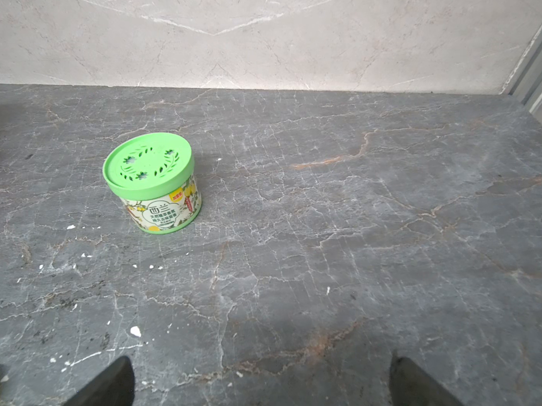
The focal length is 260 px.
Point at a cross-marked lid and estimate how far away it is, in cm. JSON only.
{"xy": [147, 166], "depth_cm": 20.5}
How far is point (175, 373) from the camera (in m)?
0.161
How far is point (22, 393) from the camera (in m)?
0.156
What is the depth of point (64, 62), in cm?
42.5
